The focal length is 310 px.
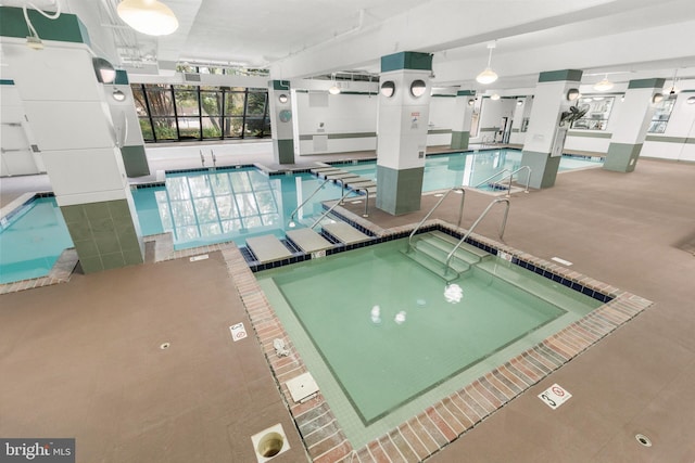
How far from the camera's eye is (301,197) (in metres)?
8.30

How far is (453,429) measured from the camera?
2.03 meters

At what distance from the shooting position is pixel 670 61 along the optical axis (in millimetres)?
6434

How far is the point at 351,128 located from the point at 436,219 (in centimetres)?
1008

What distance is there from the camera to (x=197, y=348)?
8.70 feet

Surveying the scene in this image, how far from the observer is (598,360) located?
8.57 ft

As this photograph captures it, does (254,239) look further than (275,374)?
Yes

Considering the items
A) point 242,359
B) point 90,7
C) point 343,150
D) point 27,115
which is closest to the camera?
point 242,359

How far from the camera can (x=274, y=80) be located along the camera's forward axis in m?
10.6

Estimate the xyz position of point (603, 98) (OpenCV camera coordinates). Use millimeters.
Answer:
(12831, -6702, 15344)

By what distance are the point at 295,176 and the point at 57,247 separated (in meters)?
6.68

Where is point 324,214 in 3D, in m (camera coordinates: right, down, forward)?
(-0.48, -0.35, 6.24)

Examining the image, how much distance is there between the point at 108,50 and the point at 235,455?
7.32 m

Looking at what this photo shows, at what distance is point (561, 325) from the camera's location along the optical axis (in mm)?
3396

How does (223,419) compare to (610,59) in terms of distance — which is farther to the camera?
(610,59)

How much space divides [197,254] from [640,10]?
24.9ft

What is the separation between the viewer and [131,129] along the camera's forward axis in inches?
369

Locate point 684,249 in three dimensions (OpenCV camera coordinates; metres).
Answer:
(5.31, 0.29, 4.81)

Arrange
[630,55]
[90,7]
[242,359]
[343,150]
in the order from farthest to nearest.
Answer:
[343,150]
[630,55]
[90,7]
[242,359]

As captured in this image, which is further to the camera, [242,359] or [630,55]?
[630,55]

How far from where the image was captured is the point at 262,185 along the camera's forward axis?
9.51 metres

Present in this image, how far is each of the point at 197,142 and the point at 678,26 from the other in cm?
1548

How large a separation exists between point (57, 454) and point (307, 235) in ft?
12.7
